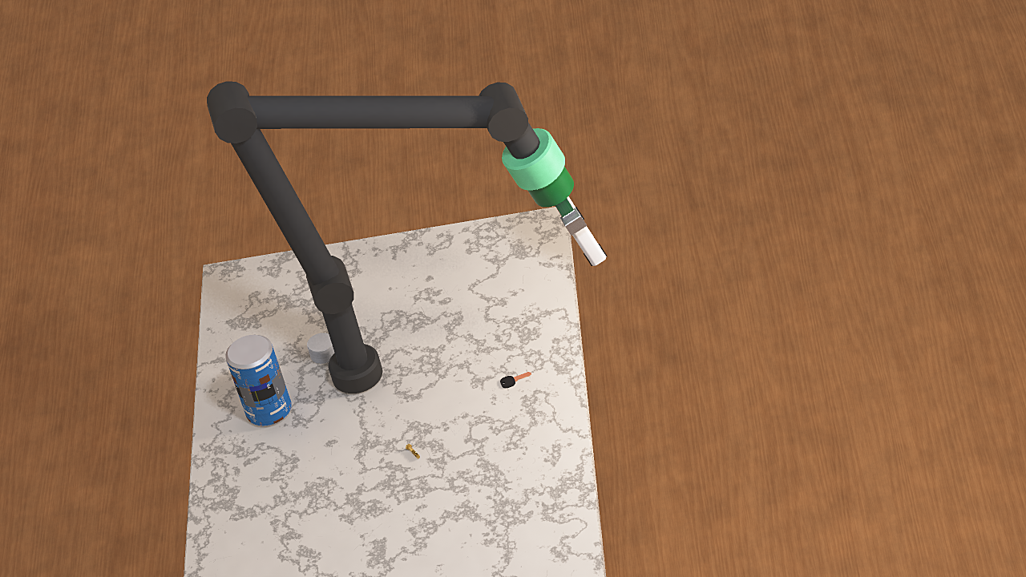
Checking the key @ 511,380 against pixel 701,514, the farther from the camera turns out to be pixel 701,514.
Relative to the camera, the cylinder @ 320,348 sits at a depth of 3.52 m.
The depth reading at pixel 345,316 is 3.39 m.
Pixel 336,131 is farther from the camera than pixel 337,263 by 1.78 m.
